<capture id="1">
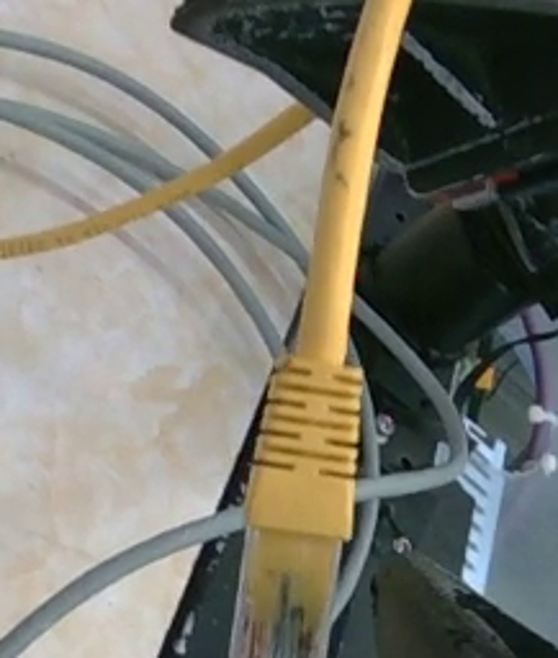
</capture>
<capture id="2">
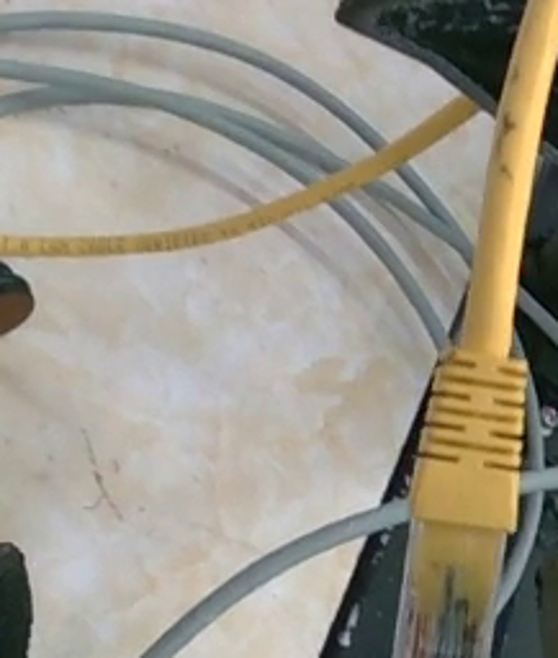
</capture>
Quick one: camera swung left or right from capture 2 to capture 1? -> right
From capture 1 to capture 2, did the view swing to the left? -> yes
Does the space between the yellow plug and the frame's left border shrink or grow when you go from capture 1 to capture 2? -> grow
